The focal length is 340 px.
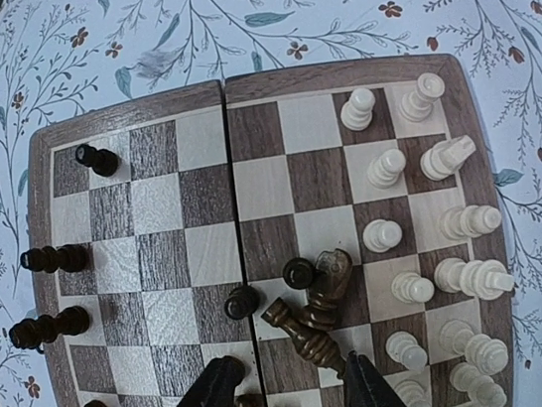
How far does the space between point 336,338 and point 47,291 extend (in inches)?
6.89

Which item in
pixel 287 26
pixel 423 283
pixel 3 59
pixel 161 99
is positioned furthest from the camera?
pixel 3 59

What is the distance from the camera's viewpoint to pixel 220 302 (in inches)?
6.52

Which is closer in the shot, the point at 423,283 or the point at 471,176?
the point at 423,283

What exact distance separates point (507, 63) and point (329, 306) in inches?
8.54

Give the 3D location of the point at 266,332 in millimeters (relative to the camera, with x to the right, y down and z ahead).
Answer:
(-3, 64, 161)

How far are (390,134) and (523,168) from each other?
0.108 m

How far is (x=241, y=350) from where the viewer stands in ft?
0.528

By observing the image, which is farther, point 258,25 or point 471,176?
point 258,25

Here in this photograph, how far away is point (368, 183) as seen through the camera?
16.7 centimetres

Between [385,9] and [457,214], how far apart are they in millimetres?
157

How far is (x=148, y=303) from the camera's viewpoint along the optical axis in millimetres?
170

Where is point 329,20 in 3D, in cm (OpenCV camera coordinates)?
(4.0, -12.7, 20.9)

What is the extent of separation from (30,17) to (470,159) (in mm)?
395

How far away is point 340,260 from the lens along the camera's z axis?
150 millimetres

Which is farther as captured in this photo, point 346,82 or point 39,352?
point 39,352

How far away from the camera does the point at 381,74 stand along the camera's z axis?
175 mm

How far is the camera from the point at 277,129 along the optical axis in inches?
6.89

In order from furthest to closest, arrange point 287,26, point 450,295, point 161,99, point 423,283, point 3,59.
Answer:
point 3,59, point 287,26, point 161,99, point 450,295, point 423,283

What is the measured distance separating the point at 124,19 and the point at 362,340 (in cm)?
28.0

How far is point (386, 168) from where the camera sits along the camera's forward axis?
0.144m

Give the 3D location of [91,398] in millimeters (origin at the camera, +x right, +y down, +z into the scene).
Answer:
(-112, 120, 166)

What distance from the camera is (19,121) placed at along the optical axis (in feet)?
0.738
